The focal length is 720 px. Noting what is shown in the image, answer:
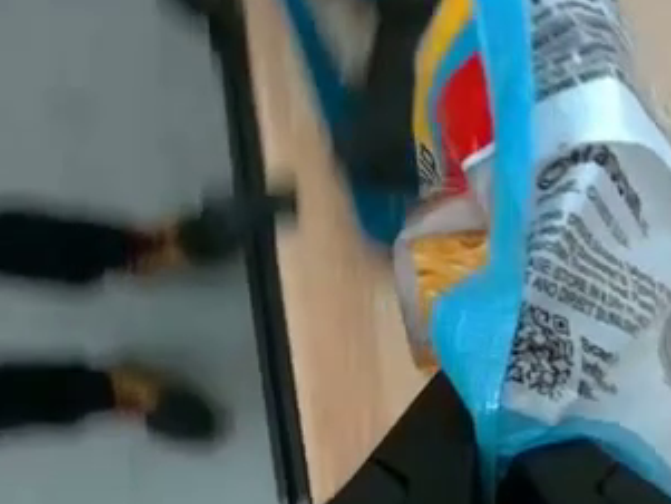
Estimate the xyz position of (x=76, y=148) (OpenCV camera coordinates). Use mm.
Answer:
(-514, -207, 1514)

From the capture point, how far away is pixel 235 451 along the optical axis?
4.286 feet

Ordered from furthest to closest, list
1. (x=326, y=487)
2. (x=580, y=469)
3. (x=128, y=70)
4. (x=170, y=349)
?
(x=128, y=70) > (x=170, y=349) > (x=326, y=487) > (x=580, y=469)

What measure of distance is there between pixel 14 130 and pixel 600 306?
165.6cm

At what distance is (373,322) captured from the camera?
39.8 centimetres

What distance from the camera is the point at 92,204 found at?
1.489 metres

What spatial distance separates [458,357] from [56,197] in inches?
61.04

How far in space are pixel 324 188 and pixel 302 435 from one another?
140 millimetres

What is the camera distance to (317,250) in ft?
1.358

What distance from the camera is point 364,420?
0.395m

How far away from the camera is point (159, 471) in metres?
1.354

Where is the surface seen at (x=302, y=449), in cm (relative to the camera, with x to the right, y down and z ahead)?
(-1.8, 11.1, 40.7)

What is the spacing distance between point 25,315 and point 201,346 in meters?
0.397

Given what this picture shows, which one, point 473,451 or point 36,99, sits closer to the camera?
point 473,451

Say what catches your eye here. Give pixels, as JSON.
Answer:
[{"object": "blue snack bag", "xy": [585, 253]}]

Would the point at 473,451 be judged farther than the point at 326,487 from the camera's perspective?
No

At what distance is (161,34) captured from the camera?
4.814ft

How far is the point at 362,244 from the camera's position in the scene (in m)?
0.403
